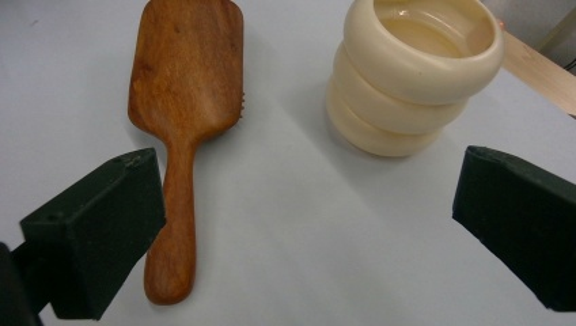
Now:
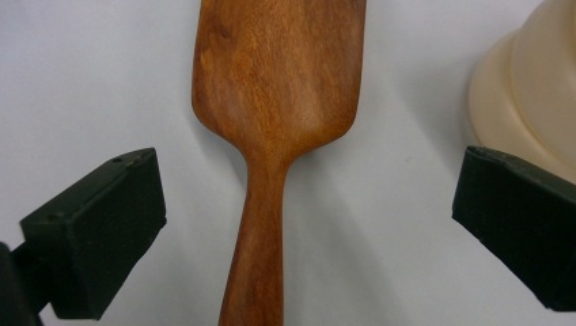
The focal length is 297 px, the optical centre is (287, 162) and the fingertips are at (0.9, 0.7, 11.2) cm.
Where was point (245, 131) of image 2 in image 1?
[163, 124]
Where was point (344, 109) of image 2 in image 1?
[230, 107]
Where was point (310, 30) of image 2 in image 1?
[204, 63]
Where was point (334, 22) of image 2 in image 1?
[220, 58]
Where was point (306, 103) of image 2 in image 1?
[203, 104]
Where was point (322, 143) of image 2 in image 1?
[217, 129]
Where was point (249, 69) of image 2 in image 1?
[164, 87]
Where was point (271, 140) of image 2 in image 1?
[180, 128]
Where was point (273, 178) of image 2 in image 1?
[184, 153]
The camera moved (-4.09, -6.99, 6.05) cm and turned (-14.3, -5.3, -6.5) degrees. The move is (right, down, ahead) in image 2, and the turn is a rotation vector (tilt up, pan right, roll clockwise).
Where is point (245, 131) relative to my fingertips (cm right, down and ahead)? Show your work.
In image 1: (163, 124)
Lens distortion: small
With the camera's turn undone = (163, 124) rotated by (14.3, 5.3, 6.5) degrees = (196, 34)
Parallax in y = 34 - 131 = -97 px
Pixels from centre = 34 - 162 = -128 px
Depth = (focal length × move down - pixels from centre × move ahead) / parallax = (297 × (-6.99) - (-128) × 6.05) / (-97) = (-2076.03 - (-774.4)) / (-97) = -1301.63 / (-97) = 13.4 cm
Right of the camera = (x - centre x) × depth / focal length = (245 - 287) × 13.4 / 297 = -1.9 cm
Down from the camera = (y - centre y) × depth / focal length = (131 - 162) × 13.4 / 297 = -1.4 cm
Offset = (right, down, depth) - fingertips = (-1.9, -1.4, 13.4) - (0.9, 0.7, 11.2) = (-2.8, -2.1, 2.2) cm
Would the fingertips close on that exact spot? no
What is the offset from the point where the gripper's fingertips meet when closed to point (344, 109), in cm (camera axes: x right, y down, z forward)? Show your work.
In image 1: (230, 107)
Lens distortion: small
With the camera's turn undone = (230, 107) rotated by (14.3, 5.3, 6.5) degrees = (266, 21)
Parallax in y = 21 - 109 = -88 px
Pixels from centre = 21 - 162 = -141 px
Depth = (focal length × move down - pixels from centre × move ahead) / parallax = (297 × (-6.99) - (-141) × 6.05) / (-88) = (-2076.03 - (-853.05)) / (-88) = -1222.98 / (-88) = 13.9 cm
Right of the camera = (x - centre x) × depth / focal length = (344 - 287) × 13.9 / 297 = 2.7 cm
Down from the camera = (y - centre y) × depth / focal length = (109 - 162) × 13.9 / 297 = -2.5 cm
Offset = (right, down, depth) - fingertips = (2.7, -2.5, 13.9) - (0.9, 0.7, 11.2) = (1.8, -3.2, 2.7) cm
Would the fingertips close on that exact spot? no
